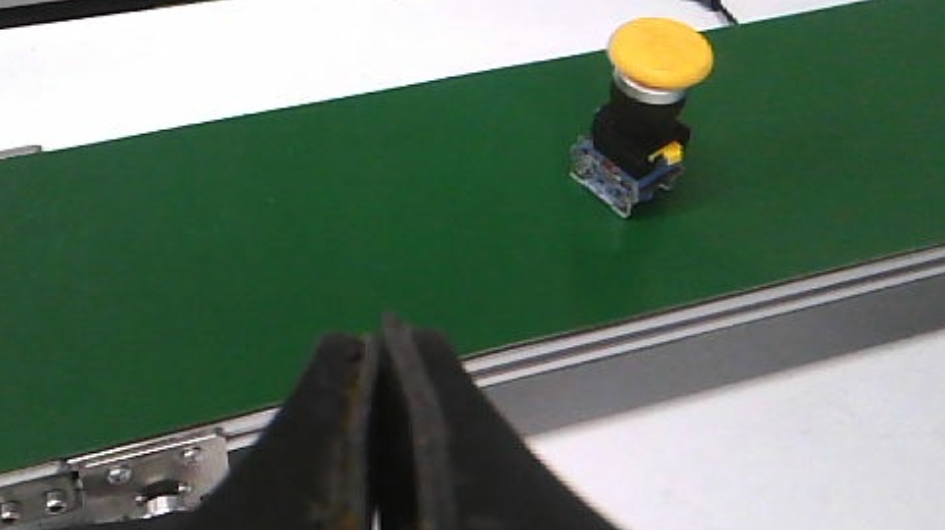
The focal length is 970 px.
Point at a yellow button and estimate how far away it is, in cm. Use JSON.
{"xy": [657, 52], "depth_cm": 35.8}
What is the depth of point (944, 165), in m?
0.434
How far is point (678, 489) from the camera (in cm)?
39.9
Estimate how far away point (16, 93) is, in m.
0.549
